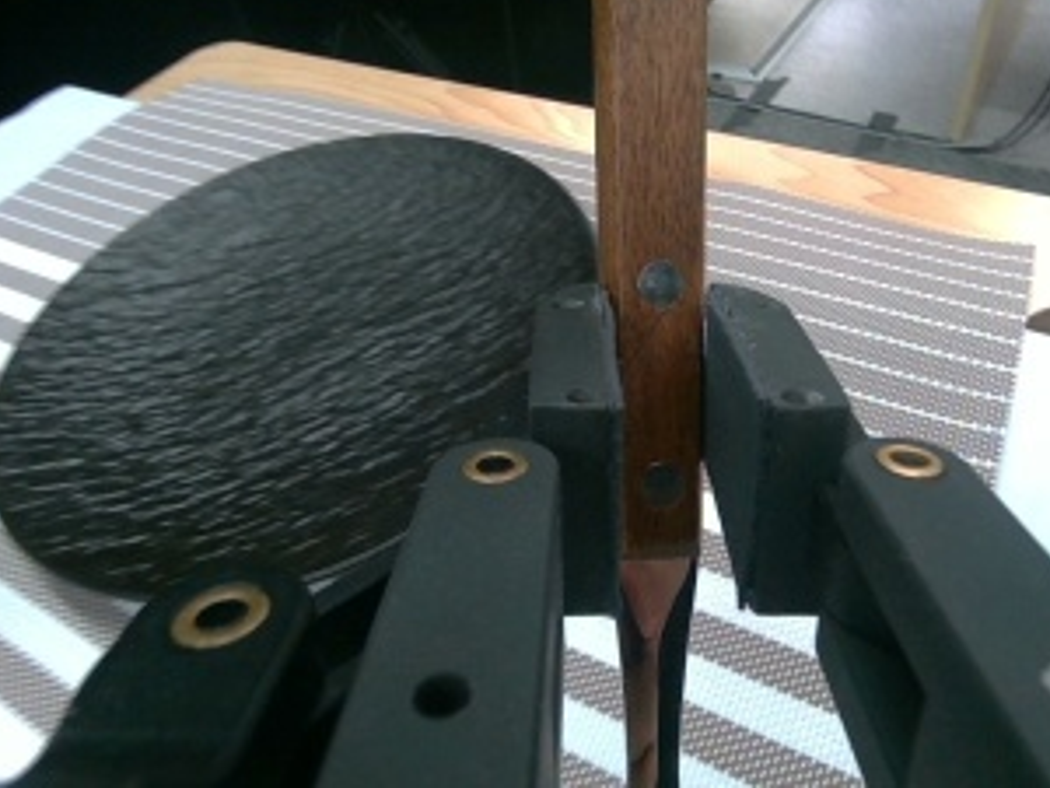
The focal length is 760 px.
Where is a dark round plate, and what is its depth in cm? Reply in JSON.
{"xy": [278, 344], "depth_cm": 27.3}
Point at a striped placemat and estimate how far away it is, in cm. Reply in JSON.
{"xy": [908, 299], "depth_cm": 26.4}
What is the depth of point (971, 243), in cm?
28.8
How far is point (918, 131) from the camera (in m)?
1.491
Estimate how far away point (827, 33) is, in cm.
177.9
